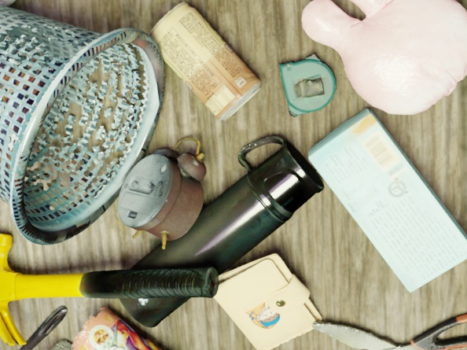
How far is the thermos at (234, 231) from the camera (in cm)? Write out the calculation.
Edge pixels: (125, 309), (300, 153)
Actual span parallel to the image plane: about 25.1 cm
Apparent span = sqrt((300 - 125)^2 + (309 - 153)^2) = 234 px
Focal length: about 720 px
Distance from the camera = focal length * actual span / apparent span = 720 * 25.1 / 234 = 77.2 cm
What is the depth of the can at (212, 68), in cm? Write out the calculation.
Edge pixels: (162, 16), (243, 105)
Actual span parallel to the image plane: about 12.2 cm
Apparent span = sqrt((243 - 162)^2 + (105 - 16)^2) = 120 px
Distance from the camera = focal length * actual span / apparent span = 720 * 12.2 / 120 = 73.2 cm
